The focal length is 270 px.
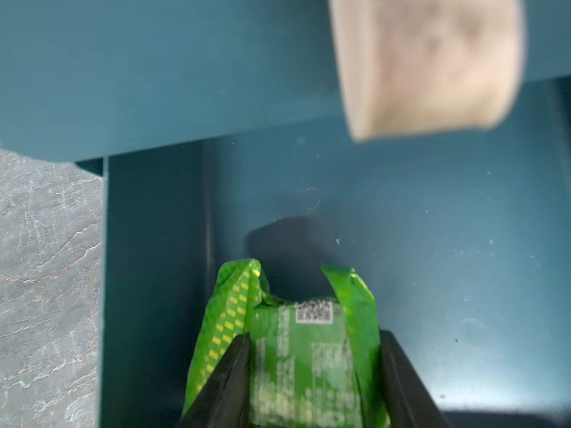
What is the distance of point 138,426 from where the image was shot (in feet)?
0.316

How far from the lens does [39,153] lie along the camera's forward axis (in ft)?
0.240

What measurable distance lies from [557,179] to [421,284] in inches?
2.96

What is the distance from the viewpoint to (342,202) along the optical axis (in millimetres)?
132

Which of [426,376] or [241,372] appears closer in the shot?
[241,372]

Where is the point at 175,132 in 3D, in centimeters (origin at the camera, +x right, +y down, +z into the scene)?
(-2.6, -1.9, 6.7)

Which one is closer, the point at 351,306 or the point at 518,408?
the point at 351,306

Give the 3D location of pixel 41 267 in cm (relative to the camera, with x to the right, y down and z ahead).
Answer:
(-23.1, 4.7, 28.1)

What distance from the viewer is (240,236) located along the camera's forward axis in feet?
0.467

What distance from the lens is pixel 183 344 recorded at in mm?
121

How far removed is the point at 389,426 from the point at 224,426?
0.047 meters

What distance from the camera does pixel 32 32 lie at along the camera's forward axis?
0.140 ft

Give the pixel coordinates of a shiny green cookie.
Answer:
(308,366)

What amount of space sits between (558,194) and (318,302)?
11.8cm

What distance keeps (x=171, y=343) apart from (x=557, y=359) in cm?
15.9

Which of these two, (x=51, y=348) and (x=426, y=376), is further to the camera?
(x=51, y=348)

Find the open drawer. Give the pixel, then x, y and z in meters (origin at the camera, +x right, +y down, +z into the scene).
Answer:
[441, 259], at (0.072, 0.020, 0.118)

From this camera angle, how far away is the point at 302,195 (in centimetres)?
13.7

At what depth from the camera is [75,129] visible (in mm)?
64
